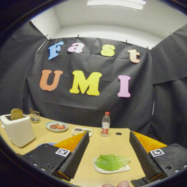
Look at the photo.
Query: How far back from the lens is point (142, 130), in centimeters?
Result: 83.2
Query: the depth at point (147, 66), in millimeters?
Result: 919
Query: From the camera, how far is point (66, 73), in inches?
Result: 38.7
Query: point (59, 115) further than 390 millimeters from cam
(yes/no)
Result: yes
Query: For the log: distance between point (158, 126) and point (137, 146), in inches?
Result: 36.0
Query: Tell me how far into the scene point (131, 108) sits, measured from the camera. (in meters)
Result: 0.914
